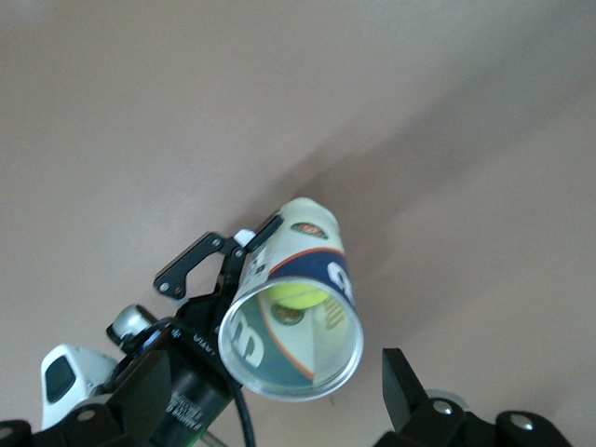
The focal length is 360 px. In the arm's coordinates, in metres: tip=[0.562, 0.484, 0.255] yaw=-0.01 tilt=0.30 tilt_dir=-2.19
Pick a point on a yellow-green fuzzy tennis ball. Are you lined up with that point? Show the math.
Yellow-green fuzzy tennis ball: at (295, 294)
Spot straight below the gripper: (327, 198)
Error right in the image ≈ -0.005 m
Error up in the image ≈ -0.015 m
Image right, in the arm's axes = (cos(yaw), sin(yaw)) = (cos(-0.01), sin(-0.01)) = (1.000, -0.010)
Image up, in the arm's axes = (-sin(yaw), cos(yaw)) = (0.010, 1.000)
Move = error right × image right + error up × image up = -0.005 × (1.000, -0.010) + (-0.015) × (0.010, 1.000) = (-0.005, -0.015) m
Goal = tip + move = (0.562, 0.484) + (-0.005, -0.015) = (0.557, 0.469) m
Distance to move = √((-0.005)² + (-0.015)²) = 0.016 m
Lined up (within 0.02 m)? 0.016 < 0.02, so yes
